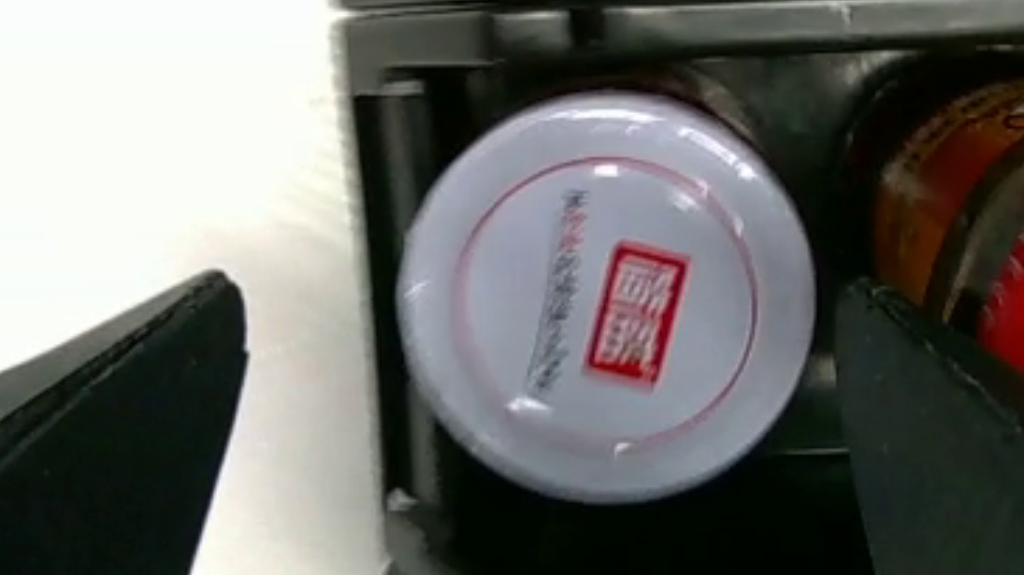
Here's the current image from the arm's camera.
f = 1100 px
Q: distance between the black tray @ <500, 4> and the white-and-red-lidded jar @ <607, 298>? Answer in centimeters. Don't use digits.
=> Five centimetres
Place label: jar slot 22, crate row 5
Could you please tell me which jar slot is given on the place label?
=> Jar slot 22
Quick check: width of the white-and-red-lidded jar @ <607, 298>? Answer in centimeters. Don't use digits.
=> Six centimetres
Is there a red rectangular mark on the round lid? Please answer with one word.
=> Yes
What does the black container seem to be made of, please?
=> It seems to be made of plastic.
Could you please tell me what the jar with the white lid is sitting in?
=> The jar with the white lid is sitting in a black container.
